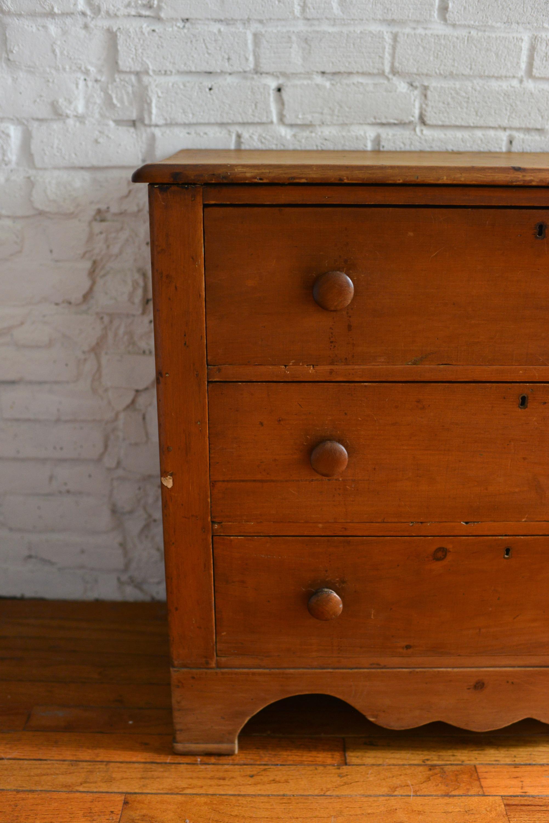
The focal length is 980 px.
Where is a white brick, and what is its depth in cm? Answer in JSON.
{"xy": [308, 137], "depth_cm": 150.7}
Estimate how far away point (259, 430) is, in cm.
124.3
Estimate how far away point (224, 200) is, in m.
1.177
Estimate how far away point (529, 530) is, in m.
1.277
